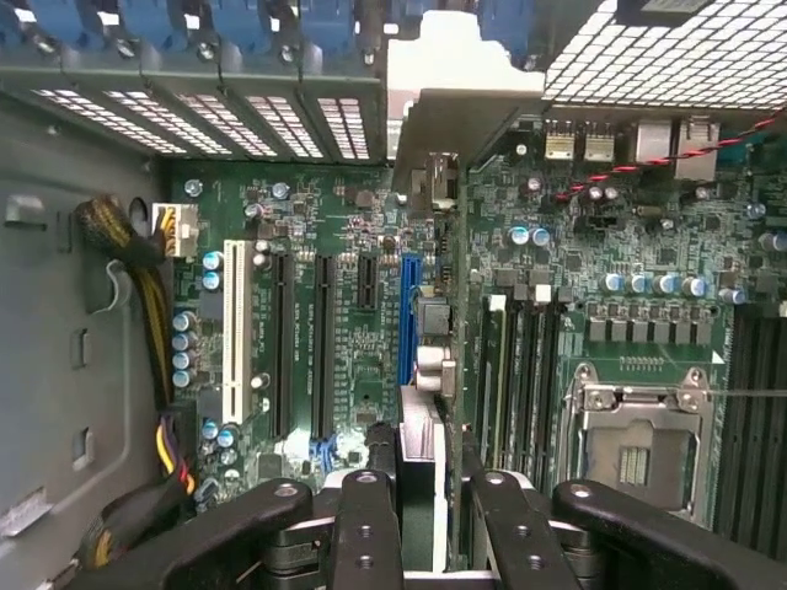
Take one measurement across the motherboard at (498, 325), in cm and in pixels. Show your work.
Actual size ≈ 26.9 cm
Endpoints: (176, 314), (733, 333)
Apparent size = √((733 - 176)² + (333 - 314)²) = 557 px
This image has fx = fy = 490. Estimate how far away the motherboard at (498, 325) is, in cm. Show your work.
Depth = focal length × actual size / apparent size = 490 × 26.9 / 557 = 23.7 cm
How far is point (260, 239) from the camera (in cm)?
23.0
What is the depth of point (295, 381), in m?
0.236
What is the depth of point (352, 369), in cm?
23.7
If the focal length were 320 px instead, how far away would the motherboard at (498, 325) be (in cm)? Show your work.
Depth = focal length × actual size / apparent size = 320 × 26.9 / 557 = 15.5 cm
